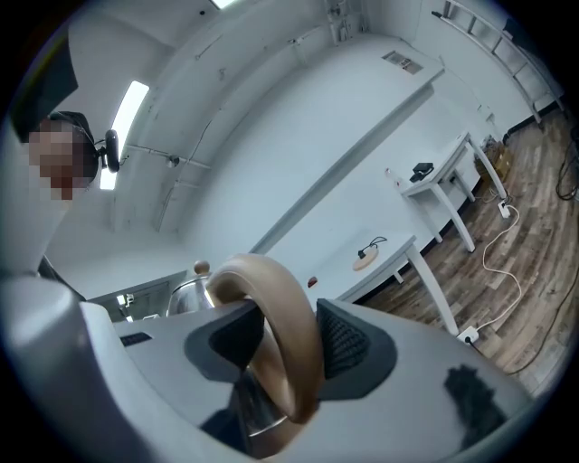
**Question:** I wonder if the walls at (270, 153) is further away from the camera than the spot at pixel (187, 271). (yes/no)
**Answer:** no

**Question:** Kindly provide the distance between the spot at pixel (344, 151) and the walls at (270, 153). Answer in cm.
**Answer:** That's roughly 87.8 cm.

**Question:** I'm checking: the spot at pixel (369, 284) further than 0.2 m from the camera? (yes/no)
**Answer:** yes

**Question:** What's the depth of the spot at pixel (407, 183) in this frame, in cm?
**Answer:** Estimated at 114.4 cm.

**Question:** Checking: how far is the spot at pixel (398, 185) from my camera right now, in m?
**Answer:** That's 1.193 m.

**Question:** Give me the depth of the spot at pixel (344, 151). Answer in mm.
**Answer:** The depth is 1277 mm.

